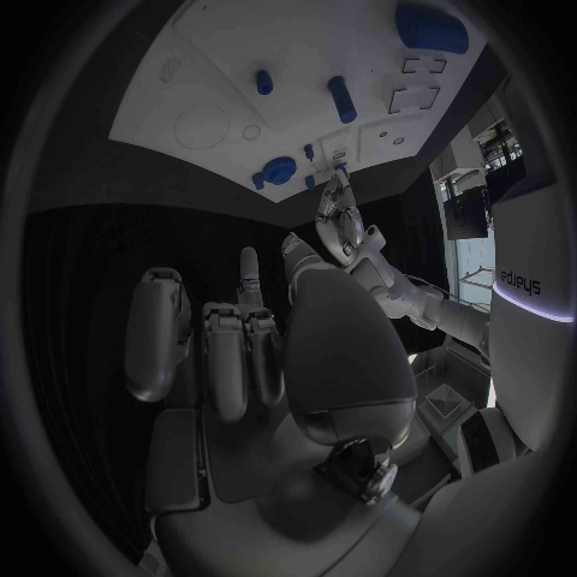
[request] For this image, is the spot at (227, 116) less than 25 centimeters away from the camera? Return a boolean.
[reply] true
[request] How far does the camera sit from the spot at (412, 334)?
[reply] ~97.4 centimeters
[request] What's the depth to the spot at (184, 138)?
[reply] ~13.3 centimeters
